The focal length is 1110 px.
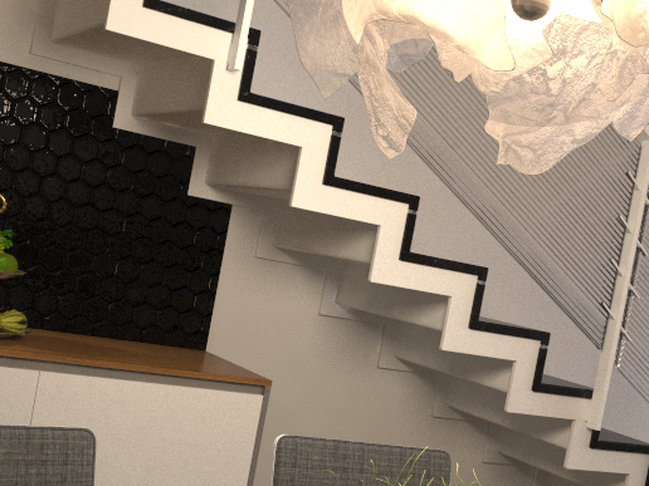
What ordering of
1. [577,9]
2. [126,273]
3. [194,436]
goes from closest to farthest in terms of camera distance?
1. [577,9]
2. [194,436]
3. [126,273]

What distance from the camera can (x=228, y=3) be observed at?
4.00 m

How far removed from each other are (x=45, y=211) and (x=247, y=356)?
0.88 metres

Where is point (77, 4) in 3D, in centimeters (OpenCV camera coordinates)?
(-73, -71, 347)

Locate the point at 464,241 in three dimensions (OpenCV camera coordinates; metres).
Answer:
(0.57, -0.01, 4.50)

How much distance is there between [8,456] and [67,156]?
6.47 feet

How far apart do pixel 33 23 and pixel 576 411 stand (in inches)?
85.8

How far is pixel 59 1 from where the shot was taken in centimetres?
369

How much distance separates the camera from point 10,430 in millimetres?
1954

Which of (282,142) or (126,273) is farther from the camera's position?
(126,273)

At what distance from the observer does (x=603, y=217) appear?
11.8 ft

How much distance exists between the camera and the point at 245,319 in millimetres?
4114

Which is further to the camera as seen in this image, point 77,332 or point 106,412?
point 77,332

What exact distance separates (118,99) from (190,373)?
102cm

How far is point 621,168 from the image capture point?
3.63 meters

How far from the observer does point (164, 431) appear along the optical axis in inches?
132

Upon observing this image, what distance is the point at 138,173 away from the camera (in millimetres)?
3887

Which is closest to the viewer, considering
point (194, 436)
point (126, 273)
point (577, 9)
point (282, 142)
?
point (577, 9)

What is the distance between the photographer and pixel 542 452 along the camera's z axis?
14.3 ft

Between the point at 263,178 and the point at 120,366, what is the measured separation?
72 centimetres

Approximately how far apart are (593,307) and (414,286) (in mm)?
665

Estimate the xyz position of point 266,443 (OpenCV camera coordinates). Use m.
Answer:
(-0.22, 0.75, 4.18)

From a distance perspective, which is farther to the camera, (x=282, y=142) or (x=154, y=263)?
(x=154, y=263)
